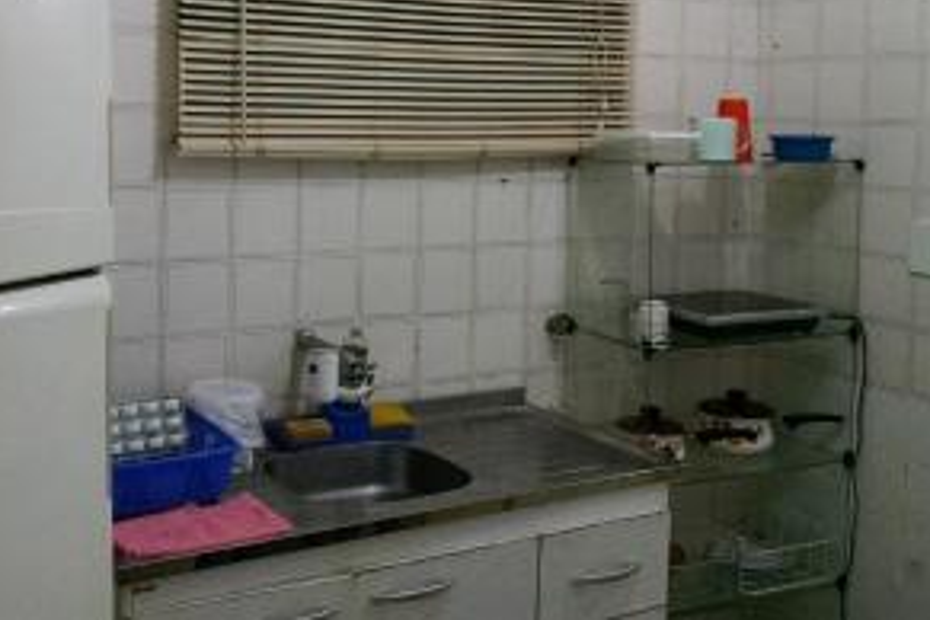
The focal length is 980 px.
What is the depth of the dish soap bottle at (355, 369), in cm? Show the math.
Edges: (357, 326), (356, 401)
Physical size ≈ 15.5 cm
Size in the image = √((357 − 356)² + (401 − 326)²) = 75 px
Depth = focal length × physical size ÷ size in the image = 980 × 15.5 ÷ 75 = 202.5 cm
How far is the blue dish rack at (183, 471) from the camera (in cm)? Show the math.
Edges: (110, 465), (237, 464)
Physical size ≈ 21.2 cm
Size in the image = √((237 − 110)² + (465 − 464)²) = 127 px
Depth = focal length × physical size ÷ size in the image = 980 × 21.2 ÷ 127 = 163.6 cm
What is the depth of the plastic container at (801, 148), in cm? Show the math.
Edges: (770, 148), (833, 148)
Physical size ≈ 14.3 cm
Size in the image = 833 − 770 = 63 px
Depth = focal length × physical size ÷ size in the image = 980 × 14.3 ÷ 63 = 222.4 cm
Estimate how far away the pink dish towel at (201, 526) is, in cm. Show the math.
Edges: (113, 547), (280, 513)
Physical size ≈ 27.2 cm
Size in the image = √((280 − 113)² + (547 − 513)²) = 170 px
Depth = focal length × physical size ÷ size in the image = 980 × 27.2 ÷ 170 = 156.8 cm
